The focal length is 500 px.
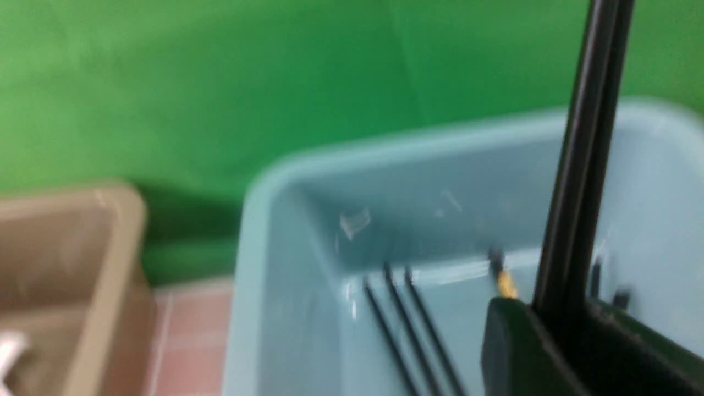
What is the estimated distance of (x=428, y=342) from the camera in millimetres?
262

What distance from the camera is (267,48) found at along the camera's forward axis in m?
0.209

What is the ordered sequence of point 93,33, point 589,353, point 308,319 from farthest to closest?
point 308,319 → point 93,33 → point 589,353

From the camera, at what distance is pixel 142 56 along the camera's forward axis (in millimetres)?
213

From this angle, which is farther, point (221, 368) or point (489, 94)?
point (221, 368)

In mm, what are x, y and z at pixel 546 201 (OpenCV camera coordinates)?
(97, -3, 262)

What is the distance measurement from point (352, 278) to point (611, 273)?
0.142 meters

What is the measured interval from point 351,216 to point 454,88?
8.4 centimetres

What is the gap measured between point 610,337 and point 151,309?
276mm

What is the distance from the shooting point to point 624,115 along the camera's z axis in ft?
0.759

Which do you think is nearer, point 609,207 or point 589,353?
point 589,353

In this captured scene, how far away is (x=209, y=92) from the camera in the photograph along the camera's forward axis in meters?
0.227

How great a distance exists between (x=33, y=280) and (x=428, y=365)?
0.238 metres

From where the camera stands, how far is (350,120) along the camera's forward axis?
9.59 inches

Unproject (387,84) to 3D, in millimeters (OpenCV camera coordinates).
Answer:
(11, -56, 227)

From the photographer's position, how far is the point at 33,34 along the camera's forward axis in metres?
0.202

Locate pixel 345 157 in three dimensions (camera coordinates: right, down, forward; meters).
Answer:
(-0.008, -0.024, 0.238)

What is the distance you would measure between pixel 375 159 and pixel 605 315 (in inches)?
5.85

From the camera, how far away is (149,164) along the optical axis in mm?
261

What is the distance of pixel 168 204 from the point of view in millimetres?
284

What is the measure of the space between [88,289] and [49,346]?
0.125ft

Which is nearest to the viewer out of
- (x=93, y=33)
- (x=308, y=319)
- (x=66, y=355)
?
(x=93, y=33)

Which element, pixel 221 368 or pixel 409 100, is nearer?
pixel 409 100
